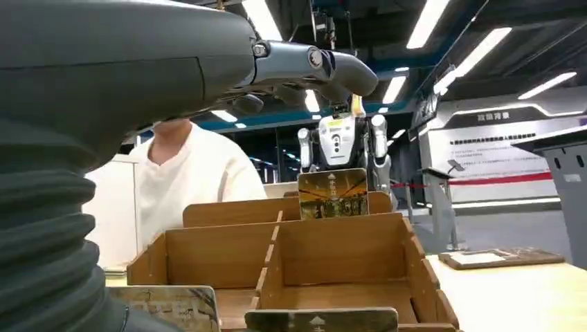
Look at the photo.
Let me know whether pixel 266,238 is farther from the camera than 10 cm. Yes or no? yes
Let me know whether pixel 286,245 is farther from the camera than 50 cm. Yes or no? no
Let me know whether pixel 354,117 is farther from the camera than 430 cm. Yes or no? no
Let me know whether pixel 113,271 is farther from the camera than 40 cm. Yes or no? yes
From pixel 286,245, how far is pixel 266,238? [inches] approx. 0.7 in
